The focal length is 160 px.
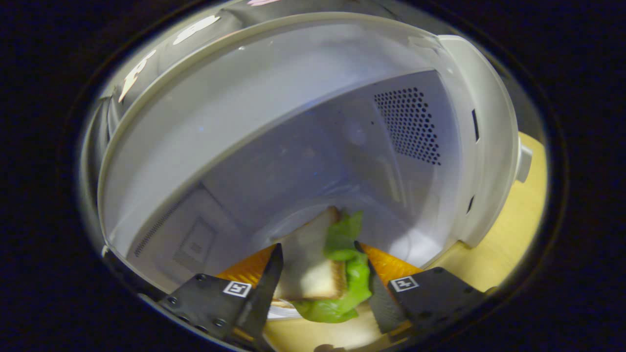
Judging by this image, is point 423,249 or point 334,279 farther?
point 423,249

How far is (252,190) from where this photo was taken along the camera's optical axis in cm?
24.2

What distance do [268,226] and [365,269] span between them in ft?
0.67

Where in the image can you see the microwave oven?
[313,146]

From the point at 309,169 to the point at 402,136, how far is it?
17.9 centimetres

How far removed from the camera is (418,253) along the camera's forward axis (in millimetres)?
116

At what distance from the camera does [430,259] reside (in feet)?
0.33

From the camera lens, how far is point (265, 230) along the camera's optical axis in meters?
0.25

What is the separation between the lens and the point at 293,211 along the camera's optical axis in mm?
258

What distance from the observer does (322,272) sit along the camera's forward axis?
0.09m

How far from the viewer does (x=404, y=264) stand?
0.250 ft

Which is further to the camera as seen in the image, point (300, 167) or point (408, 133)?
point (300, 167)

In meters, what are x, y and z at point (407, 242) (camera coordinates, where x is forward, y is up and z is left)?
(0.138, -0.081, -0.105)

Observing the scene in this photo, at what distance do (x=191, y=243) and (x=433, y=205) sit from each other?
0.933 ft

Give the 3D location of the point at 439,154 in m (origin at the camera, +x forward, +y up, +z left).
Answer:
(0.072, 0.017, -0.078)

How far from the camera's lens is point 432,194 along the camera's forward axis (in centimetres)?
9.8

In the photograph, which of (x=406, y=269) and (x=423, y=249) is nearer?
(x=406, y=269)

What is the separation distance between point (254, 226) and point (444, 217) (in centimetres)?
27.4
